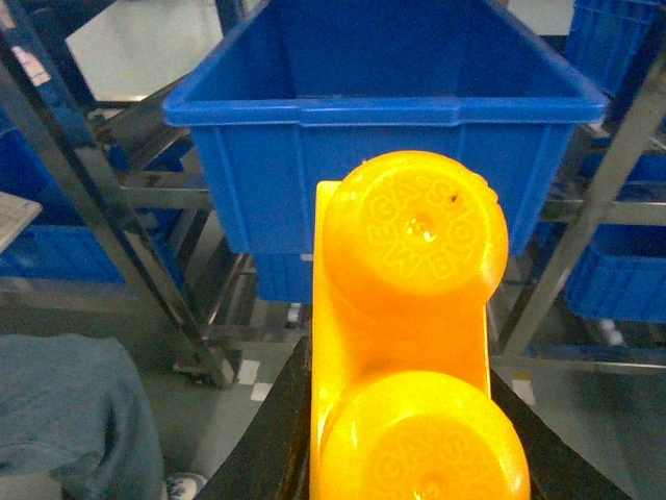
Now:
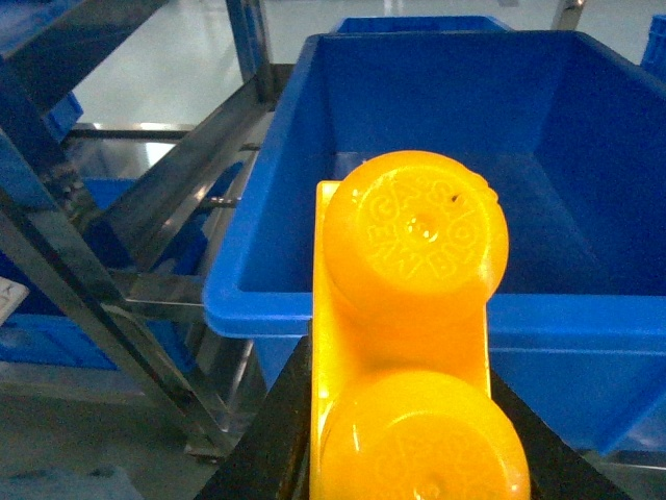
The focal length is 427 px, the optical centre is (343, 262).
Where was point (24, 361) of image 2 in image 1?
[35, 277]
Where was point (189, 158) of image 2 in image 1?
hidden
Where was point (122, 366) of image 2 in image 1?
[118, 264]
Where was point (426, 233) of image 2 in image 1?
moved
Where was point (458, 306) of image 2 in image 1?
on the gripper
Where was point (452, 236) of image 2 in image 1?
moved
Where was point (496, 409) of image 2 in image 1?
on the gripper
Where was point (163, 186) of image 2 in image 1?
[152, 117]
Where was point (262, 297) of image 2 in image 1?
[202, 101]
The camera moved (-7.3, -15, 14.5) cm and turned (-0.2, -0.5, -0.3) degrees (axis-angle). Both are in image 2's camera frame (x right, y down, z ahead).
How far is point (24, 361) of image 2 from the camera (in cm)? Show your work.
Same point in image 1: (35, 277)
Lens distortion: small
Corrected for the turn = (35, 277) rotated by (0.2, 0.5, 0.3) degrees = (41, 274)
Disparity in y = 274 - 361 = -87 px
Pixels from centre = 274 - 262 = 12 px
Depth = (focal length * move down - pixels from centre * move ahead) / disparity = (427 * (-15) - 12 * 14.5) / (-87) = (-6405 - 174) / (-87) = -6579 / (-87) = 75.6 cm
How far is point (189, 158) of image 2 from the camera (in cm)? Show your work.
Same point in image 1: hidden, so can't triangulate
Estimated depth ~ 66.4 cm
